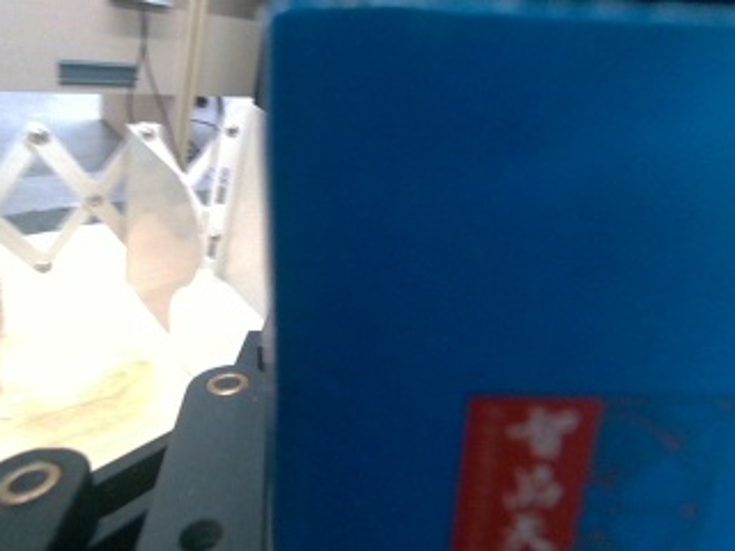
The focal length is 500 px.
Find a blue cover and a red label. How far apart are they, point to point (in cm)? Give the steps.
Blue cover: at (552, 166), depth ≈ 4.8 cm
Red label: at (531, 435), depth ≈ 5.6 cm
Gap in the image plane ≈ 2.9 cm
Depth gap = 5.6 - 4.8 = 0.8 cm
Straight-line distance = √(gap in the image plane² + depth gap²) = √(2.9² + 0.8²) = 3.0 cm
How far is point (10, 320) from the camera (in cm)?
36.5
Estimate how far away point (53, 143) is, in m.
0.305
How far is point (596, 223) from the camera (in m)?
0.049
